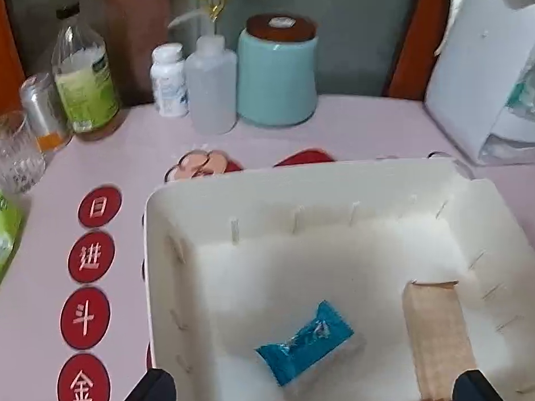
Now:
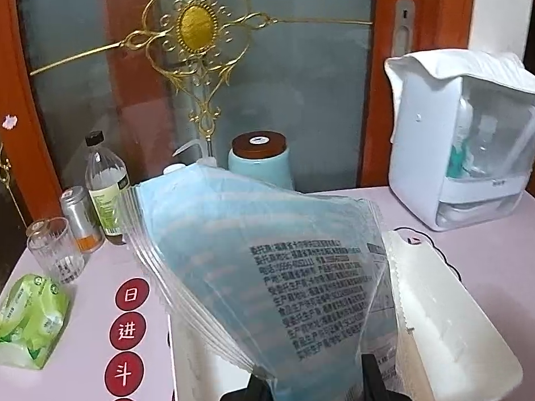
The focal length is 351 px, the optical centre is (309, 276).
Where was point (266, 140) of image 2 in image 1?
[291, 23]
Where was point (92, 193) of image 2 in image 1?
[60, 78]
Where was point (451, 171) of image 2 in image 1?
[510, 102]
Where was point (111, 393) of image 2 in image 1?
[68, 346]
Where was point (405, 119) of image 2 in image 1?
[461, 32]
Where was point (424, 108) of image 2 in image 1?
[494, 25]
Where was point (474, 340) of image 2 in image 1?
[530, 313]
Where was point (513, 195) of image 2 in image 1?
out of view
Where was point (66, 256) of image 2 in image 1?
[22, 160]
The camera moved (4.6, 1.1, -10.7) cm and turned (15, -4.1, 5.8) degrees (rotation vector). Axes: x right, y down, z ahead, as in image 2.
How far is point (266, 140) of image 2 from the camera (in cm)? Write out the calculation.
Match in image 1: (291, 23)
Lens distortion: too large to triangulate
Depth ≈ 51.7 cm
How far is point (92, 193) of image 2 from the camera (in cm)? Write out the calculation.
Match in image 1: (60, 78)
Lens distortion: too large to triangulate
Depth ≈ 46.4 cm
